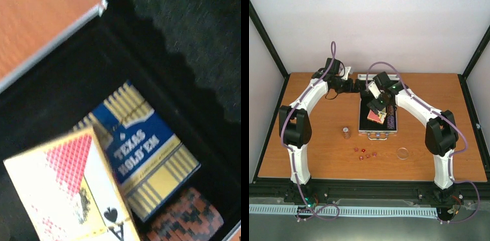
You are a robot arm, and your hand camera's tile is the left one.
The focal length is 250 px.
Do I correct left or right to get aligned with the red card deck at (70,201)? left
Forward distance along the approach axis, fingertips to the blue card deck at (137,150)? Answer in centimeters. 10.1
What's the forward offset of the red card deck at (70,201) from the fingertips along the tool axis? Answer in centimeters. 5.8
